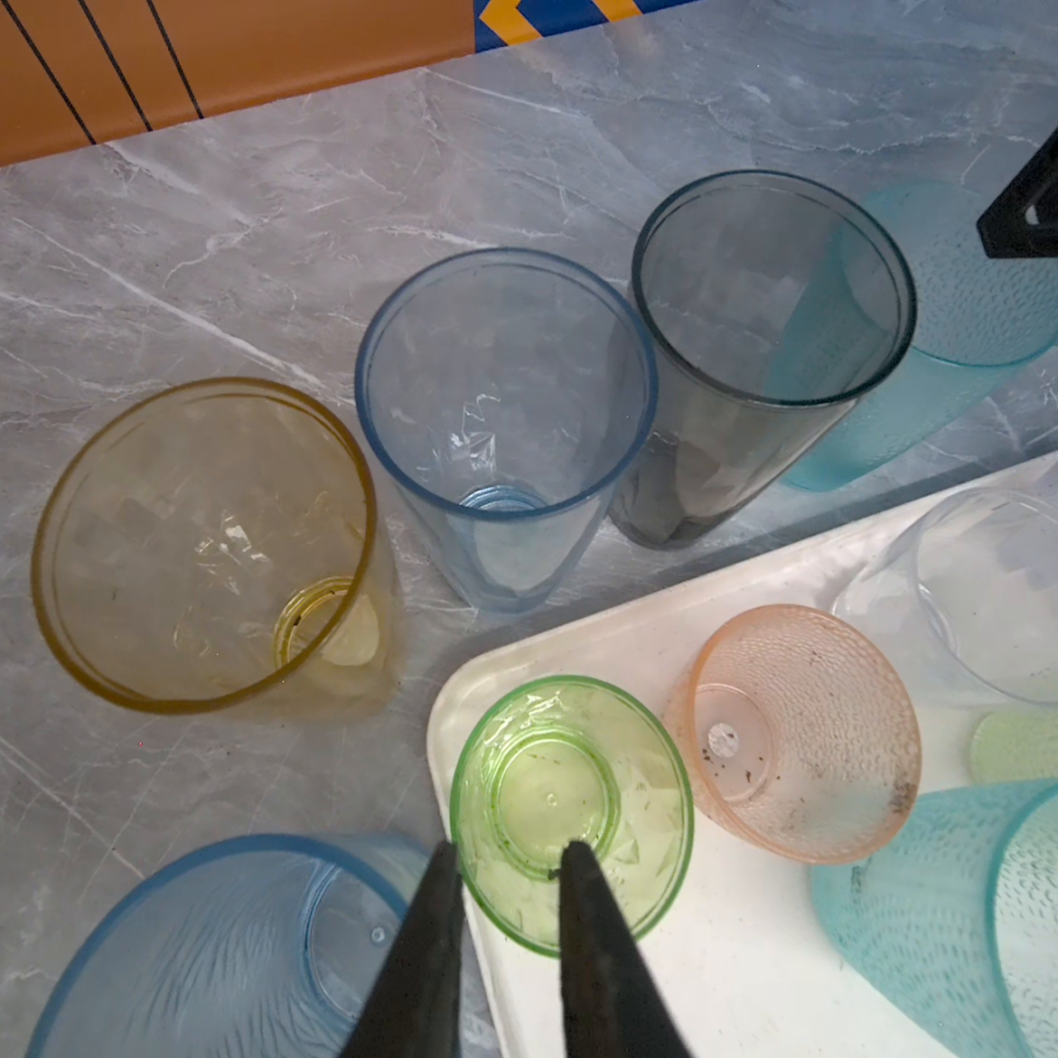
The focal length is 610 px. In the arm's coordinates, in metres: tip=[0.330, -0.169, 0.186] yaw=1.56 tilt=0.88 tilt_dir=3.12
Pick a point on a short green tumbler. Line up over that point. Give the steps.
Short green tumbler: at (540, 799)
Going straight down, the gripper lands at: (501, 842)
Offset right in the picture ≈ 0.016 m
Offset up in the picture ≈ 0.015 m
Picture right, in the arm's axes = (cos(yaw), sin(yaw)) = (cos(1.56), sin(1.56)) = (0.011, 1.000)
Picture up, in the arm's axes = (-sin(yaw), cos(yaw)) = (-1.000, 0.011)
Move = offset right × picture right + offset up × picture up = 0.016 × (0.011, 1.000) + 0.015 × (-1.000, 0.011) = (-0.015, 0.016) m
Goal = tip + move = (0.330, -0.169) + (-0.015, 0.016) = (0.315, -0.153) m
Distance to move = √((-0.015)² + 0.016²) = 0.022 m
Lined up already (within 0.02 m)? 0.022 ≥ 0.02, so no
